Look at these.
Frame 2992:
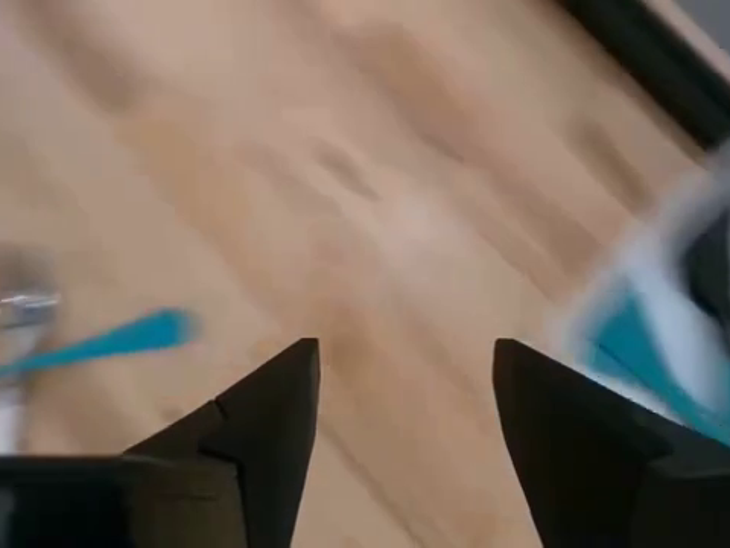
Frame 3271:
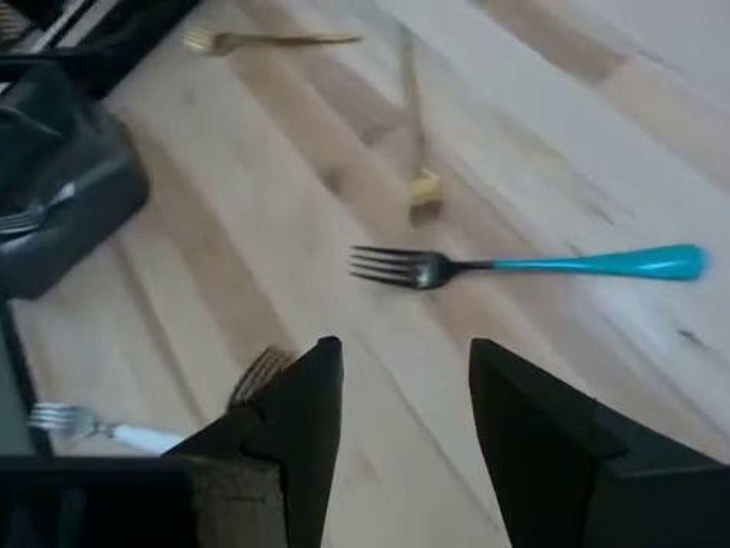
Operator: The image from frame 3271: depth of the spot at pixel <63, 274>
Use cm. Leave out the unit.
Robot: 46.9
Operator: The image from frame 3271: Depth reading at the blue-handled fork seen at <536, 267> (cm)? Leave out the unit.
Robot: 30.2
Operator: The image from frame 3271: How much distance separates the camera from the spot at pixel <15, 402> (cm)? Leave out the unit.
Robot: 44.7
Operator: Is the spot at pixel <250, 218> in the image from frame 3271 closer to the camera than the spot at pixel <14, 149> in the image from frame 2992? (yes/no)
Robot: No.
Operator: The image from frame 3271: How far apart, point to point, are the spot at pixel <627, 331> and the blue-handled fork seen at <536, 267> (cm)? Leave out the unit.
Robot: 6.2
